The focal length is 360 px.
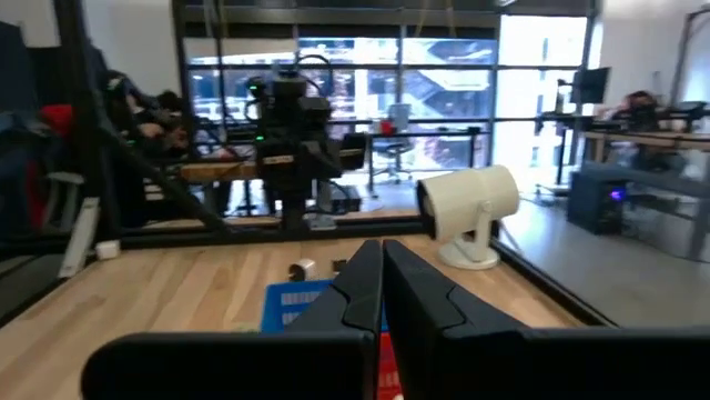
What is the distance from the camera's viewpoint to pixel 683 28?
3285 millimetres

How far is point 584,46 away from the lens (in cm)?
429.3

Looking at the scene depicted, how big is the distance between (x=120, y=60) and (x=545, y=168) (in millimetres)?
4723

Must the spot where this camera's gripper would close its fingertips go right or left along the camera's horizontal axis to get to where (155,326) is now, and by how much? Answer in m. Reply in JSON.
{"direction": "left", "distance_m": 0.259}

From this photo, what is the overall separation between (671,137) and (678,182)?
34.6 centimetres

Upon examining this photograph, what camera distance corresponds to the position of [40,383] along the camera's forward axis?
35.9 centimetres

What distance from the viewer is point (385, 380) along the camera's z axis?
0.342m

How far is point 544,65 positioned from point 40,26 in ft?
16.708

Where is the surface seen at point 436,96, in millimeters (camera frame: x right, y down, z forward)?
(1023, -1227, 4410)

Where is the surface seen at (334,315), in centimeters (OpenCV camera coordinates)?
(-0.3, 2.1, 6.3)

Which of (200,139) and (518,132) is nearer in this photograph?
(200,139)

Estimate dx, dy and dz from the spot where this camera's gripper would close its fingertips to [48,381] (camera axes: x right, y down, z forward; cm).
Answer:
(-31.7, 16.8, 25.1)

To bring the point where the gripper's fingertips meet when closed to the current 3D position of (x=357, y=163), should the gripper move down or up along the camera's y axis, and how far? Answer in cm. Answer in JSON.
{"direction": "up", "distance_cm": 7.4}

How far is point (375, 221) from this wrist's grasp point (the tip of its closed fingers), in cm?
69.8

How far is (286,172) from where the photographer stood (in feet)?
1.820

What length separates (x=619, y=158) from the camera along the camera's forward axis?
3338mm

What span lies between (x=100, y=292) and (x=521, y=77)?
483.1 centimetres

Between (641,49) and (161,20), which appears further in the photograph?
(641,49)

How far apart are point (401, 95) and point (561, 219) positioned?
224.1cm

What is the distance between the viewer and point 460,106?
14.580ft

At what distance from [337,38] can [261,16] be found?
0.891 meters

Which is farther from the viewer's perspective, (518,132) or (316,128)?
(518,132)

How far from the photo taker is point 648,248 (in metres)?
2.777

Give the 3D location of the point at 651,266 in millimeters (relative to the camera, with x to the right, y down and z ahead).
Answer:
(2074, 482, 2478)

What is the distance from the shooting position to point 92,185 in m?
0.660

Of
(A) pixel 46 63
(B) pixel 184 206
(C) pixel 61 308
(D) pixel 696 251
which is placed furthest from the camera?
(A) pixel 46 63

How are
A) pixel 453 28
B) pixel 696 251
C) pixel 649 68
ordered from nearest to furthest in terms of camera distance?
pixel 696 251, pixel 649 68, pixel 453 28
